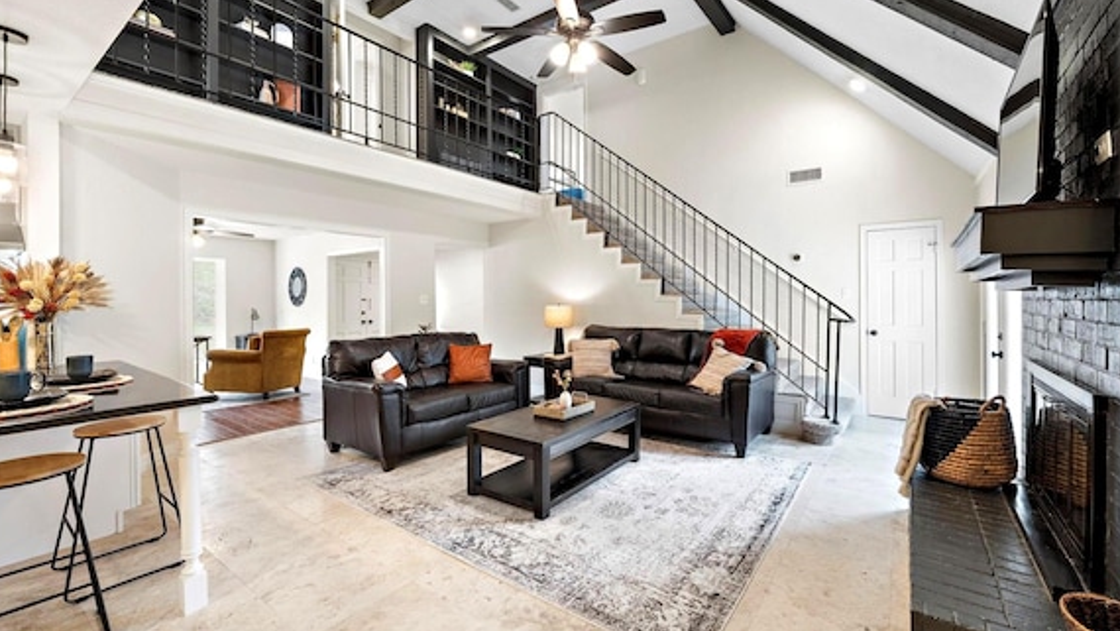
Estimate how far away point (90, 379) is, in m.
2.562
